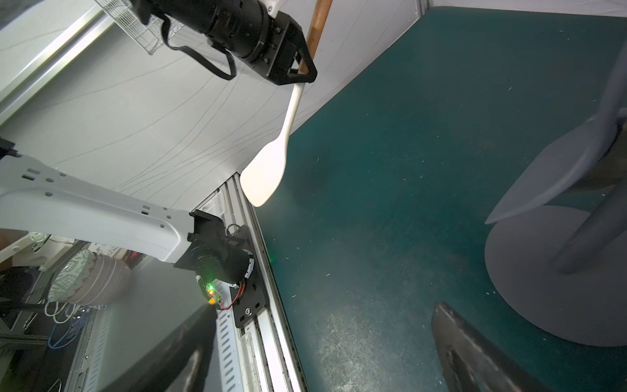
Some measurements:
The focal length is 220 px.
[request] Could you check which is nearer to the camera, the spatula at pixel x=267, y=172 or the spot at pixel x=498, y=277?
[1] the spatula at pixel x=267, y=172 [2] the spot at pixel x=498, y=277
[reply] [2] the spot at pixel x=498, y=277
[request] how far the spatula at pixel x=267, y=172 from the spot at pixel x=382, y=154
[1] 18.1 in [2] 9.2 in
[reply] [2] 9.2 in
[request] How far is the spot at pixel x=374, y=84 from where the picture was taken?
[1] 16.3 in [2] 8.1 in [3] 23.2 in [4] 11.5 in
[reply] [3] 23.2 in
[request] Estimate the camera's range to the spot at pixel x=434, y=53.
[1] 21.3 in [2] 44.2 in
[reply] [1] 21.3 in
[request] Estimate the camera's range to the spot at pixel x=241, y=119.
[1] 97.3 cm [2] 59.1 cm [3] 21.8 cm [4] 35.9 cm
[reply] [2] 59.1 cm
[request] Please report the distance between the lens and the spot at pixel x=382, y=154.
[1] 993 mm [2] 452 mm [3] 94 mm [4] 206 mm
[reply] [2] 452 mm
